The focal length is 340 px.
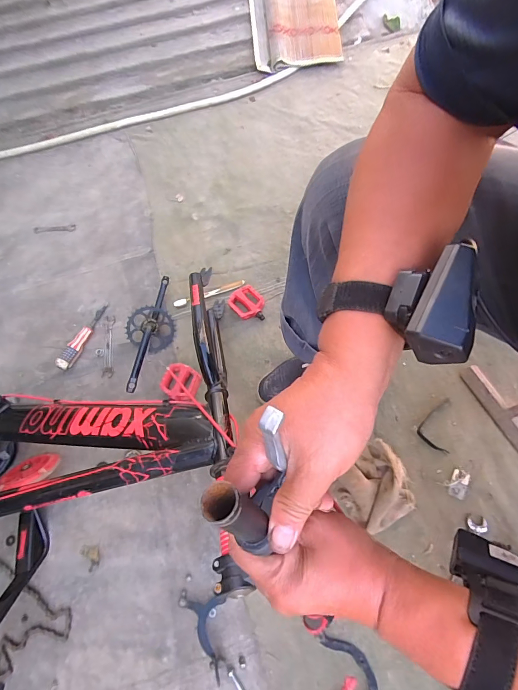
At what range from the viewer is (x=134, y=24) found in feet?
3.757

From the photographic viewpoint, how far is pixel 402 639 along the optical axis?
22.5cm

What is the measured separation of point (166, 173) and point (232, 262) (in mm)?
425

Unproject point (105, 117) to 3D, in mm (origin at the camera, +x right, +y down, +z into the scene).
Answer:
(-516, -768, 1146)

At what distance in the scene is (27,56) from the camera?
43.98 inches

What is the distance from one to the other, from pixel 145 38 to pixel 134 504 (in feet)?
4.765

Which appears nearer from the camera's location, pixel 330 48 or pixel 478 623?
pixel 478 623

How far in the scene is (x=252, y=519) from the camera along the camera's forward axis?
0.695 ft

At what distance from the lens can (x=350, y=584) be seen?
236 mm

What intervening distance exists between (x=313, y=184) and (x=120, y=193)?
88.3cm

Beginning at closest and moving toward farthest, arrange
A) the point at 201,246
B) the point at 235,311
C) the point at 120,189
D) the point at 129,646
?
the point at 129,646 < the point at 235,311 < the point at 201,246 < the point at 120,189

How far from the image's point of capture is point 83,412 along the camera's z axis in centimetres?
60.2

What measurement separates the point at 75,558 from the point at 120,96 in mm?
1356

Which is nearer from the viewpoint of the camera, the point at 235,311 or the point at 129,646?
the point at 129,646

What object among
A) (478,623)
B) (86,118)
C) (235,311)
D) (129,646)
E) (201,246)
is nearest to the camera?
(478,623)

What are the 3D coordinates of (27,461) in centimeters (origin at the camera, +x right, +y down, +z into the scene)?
(-45.8, 23.0, 67.3)

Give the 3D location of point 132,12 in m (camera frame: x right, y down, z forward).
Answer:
(-0.423, -1.114, 1.138)

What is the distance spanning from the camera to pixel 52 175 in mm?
1053

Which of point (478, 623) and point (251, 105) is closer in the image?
point (478, 623)

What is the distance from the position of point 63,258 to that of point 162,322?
1.251 ft

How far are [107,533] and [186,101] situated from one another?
128.8 centimetres

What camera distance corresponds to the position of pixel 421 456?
65.9 centimetres

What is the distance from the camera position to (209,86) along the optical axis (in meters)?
1.153
